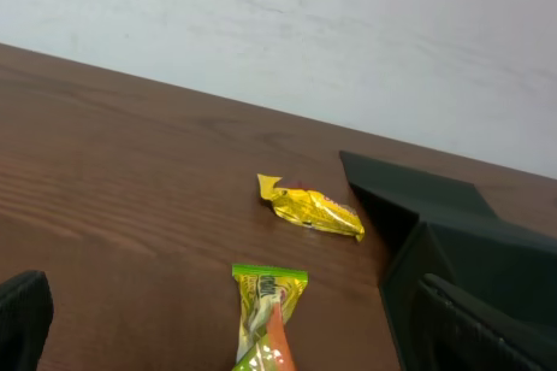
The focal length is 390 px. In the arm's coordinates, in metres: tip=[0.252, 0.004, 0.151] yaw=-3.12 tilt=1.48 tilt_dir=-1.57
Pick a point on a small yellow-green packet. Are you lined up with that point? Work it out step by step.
Small yellow-green packet: pixel (303, 206)
Where the gripper would land if lowered straight down: below the picture
Gap right in the picture ≈ 0.113 m
Gap up in the picture ≈ 0.244 m
Picture right, in the arm's axes = (cos(yaw), sin(yaw)) = (cos(-3.12), sin(-3.12)) = (-1.000, -0.022)
Picture up, in the arm's axes = (-sin(yaw), cos(yaw)) = (0.022, -1.000)
Move = gap right · picture right + gap up · picture up = 0.113 · (-1.000, -0.022) + 0.244 · (0.022, -1.000) = (-0.108, -0.246) m
Target = tip + move = (0.252, 0.004) + (-0.108, -0.246) = (0.144, -0.242) m
Length of the move = √((-0.108)² + (-0.246)²) = 0.269 m
Lined up (within 0.02 m)? 0.269 ≥ 0.02, so no
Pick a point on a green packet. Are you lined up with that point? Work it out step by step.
Green packet: pixel (271, 286)
Where the gripper would land if lowered straight down: below the picture
Gap right in the picture ≈ 0.063 m
Gap up in the picture ≈ 0.122 m
Picture right, in the arm's axes = (cos(yaw), sin(yaw)) = (cos(-3.12), sin(-3.12)) = (-1.000, -0.022)
Picture up, in the arm's axes = (-sin(yaw), cos(yaw)) = (0.022, -1.000)
Move = gap right · picture right + gap up · picture up = 0.063 · (-1.000, -0.022) + 0.122 · (0.022, -1.000) = (-0.060, -0.123) m
Target = tip + move = (0.252, 0.004) + (-0.060, -0.123) = (0.192, -0.119) m
Length of the move = √((-0.060)² + (-0.123)²) = 0.137 m
Lined up (within 0.02 m)? 0.137 ≥ 0.02, so no
